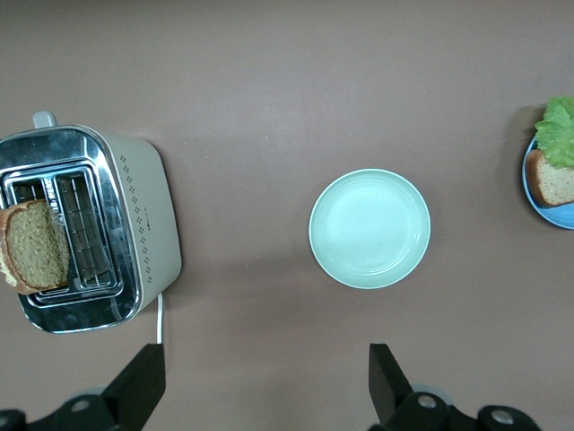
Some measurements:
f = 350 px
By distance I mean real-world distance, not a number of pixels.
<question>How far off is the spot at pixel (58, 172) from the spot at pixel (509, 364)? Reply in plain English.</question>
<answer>76.7 centimetres or so.</answer>
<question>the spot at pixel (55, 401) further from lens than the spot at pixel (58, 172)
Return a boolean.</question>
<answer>True</answer>
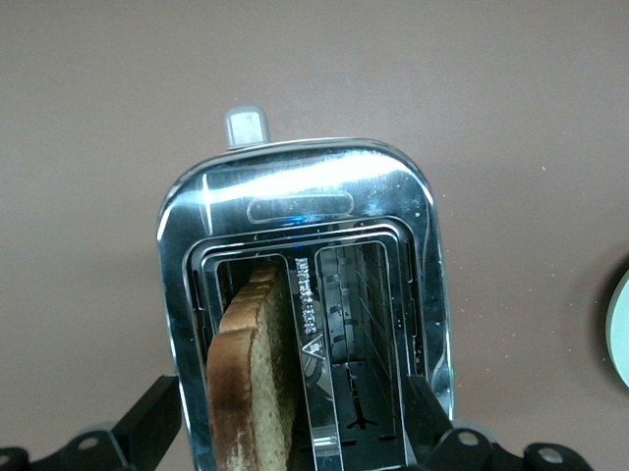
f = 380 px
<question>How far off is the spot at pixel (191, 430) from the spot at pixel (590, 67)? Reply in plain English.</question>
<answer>46.4 centimetres or so.</answer>
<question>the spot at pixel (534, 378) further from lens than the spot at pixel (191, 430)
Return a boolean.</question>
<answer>True</answer>
